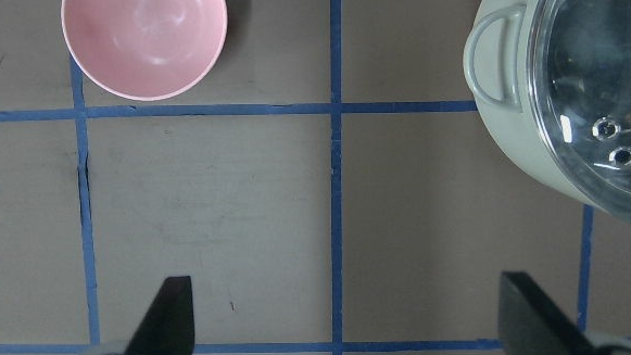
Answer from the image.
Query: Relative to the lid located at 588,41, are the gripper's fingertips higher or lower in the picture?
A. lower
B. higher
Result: A
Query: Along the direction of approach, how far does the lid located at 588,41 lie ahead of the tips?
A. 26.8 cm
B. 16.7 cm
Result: A
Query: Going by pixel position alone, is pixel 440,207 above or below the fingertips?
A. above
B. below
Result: A
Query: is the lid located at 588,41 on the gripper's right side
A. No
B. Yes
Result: B
